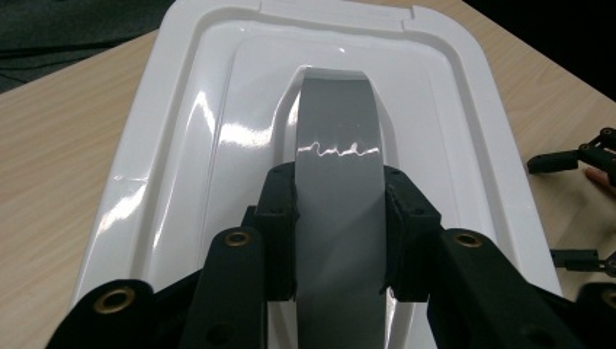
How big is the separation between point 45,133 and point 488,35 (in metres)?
0.54

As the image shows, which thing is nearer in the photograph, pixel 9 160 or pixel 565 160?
pixel 9 160

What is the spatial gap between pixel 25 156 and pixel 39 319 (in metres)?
0.15

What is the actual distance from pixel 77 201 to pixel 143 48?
7.45 inches

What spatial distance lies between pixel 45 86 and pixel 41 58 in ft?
3.63

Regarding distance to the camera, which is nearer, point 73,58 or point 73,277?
point 73,277

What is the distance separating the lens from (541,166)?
0.32m

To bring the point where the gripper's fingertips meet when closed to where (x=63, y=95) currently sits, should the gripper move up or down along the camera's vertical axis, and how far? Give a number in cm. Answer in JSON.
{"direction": "up", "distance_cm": 8.9}

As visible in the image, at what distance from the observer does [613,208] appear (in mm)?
323

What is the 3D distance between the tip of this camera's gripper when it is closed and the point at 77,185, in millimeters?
269

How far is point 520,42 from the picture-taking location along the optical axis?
0.43 m

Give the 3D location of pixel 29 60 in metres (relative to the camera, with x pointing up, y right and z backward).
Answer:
(0.408, -0.993, -1.117)

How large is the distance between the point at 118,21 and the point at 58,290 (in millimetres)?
1356

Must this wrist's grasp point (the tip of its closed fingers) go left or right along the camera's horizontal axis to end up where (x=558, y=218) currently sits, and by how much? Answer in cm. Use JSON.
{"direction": "right", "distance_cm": 23.9}

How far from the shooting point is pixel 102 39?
47.13 inches

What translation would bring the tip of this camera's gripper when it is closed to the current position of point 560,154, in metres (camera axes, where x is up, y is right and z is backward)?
(0.027, 0.242, -0.198)

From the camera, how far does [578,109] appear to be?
0.38 meters

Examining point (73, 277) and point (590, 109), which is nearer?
point (73, 277)

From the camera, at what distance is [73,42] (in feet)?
3.85

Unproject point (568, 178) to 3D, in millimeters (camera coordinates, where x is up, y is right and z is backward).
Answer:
(-4, 279, -334)

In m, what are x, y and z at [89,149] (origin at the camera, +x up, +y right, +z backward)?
(0.024, -0.206, -0.295)

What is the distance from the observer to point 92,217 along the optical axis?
266 millimetres

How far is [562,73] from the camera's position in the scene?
1.344 ft

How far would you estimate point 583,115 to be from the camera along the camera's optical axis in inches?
14.92

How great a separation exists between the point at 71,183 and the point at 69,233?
0.05m

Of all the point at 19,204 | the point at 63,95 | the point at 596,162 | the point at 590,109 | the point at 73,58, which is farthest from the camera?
the point at 73,58

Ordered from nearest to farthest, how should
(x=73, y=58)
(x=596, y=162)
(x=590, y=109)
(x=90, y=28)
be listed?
1. (x=596, y=162)
2. (x=590, y=109)
3. (x=73, y=58)
4. (x=90, y=28)
